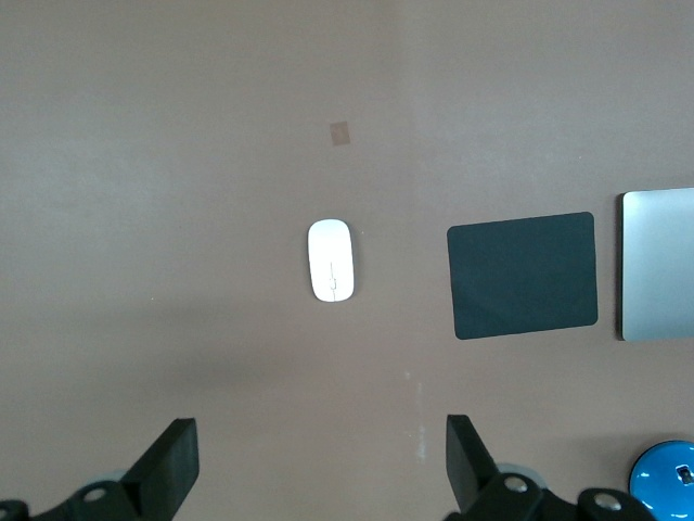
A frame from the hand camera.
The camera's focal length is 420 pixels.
The distance between the lens and the spot at pixel (296, 124) is 563 millimeters.
The distance separating the spot at pixel (338, 176) and the spot at pixel (311, 97) is roughly 110 millimeters.
The distance from the camera to the spot at pixel (311, 97) is 559 millimeters.
The estimated distance from the spot at pixel (296, 124) to the spot at pixel (89, 245) is 332 millimeters.
As the crow flies, the spot at pixel (678, 370) to the spot at pixel (120, 357) is 808 millimeters.
The distance from the camera to the spot at pixel (568, 180) is 576 millimeters.
Looking through the camera, the spot at pixel (338, 176) is about 572 millimeters away.
